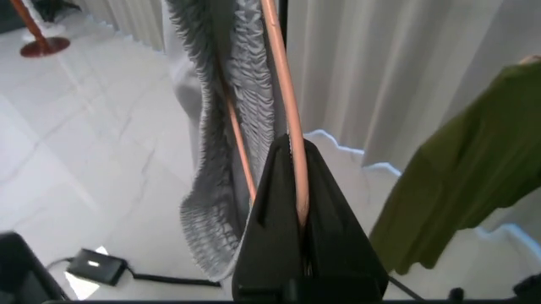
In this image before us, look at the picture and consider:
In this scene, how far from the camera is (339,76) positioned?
1364 millimetres

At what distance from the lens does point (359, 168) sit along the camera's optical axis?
1476mm

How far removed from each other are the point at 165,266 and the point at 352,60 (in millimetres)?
1218

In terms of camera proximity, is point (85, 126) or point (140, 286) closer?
point (140, 286)

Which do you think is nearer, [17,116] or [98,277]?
[98,277]

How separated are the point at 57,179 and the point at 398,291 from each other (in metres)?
1.73

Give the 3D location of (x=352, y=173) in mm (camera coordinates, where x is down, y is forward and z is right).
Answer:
(111, 1456, 444)

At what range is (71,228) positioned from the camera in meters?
1.25

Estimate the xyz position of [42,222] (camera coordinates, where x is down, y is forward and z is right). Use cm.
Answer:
(33.0, 127.6, -106.2)

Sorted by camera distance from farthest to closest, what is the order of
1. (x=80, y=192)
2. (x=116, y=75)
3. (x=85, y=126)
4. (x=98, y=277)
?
(x=116, y=75)
(x=85, y=126)
(x=80, y=192)
(x=98, y=277)

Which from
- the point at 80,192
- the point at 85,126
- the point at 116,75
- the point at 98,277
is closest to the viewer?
the point at 98,277

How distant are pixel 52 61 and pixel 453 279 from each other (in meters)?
3.20

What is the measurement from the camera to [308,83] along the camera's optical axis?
1453mm

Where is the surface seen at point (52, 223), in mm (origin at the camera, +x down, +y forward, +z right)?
(332, 1272, -1011)

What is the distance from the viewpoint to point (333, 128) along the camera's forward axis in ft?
5.19

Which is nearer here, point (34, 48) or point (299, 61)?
point (299, 61)

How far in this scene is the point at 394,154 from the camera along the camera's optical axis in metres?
1.40

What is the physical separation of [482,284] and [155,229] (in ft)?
4.52

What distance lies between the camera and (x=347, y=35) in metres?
1.22

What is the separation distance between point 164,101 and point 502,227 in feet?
6.60

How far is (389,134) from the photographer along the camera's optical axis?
4.356 ft

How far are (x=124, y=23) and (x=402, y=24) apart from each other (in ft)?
8.21

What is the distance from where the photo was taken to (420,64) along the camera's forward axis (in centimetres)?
106.2
